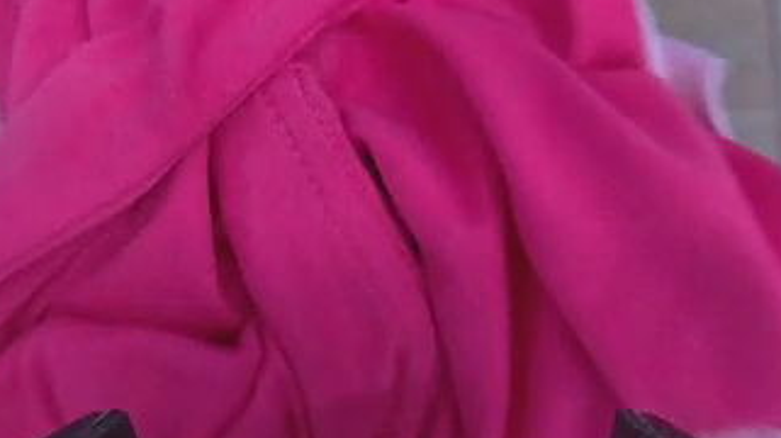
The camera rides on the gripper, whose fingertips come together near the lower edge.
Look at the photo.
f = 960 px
How far the fingers are from the fabric @ <344, 195>? Measure in cm.
Something like 5.6 cm.
